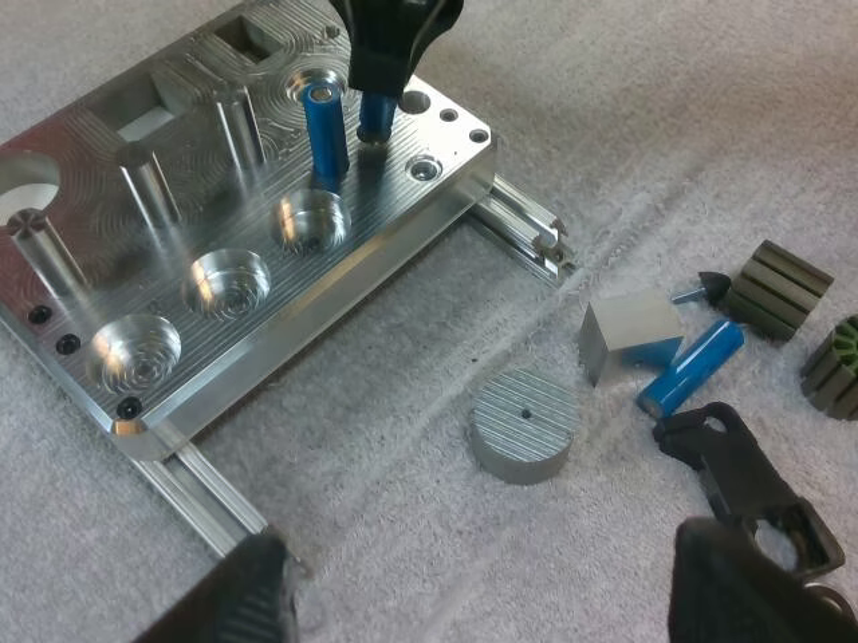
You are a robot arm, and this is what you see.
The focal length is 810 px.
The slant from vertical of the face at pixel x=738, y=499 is 84°.
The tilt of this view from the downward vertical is 32°.
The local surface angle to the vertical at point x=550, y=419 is 89°.
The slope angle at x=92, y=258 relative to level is 2°.
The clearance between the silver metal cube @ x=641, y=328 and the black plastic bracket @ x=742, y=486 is 1 inch.
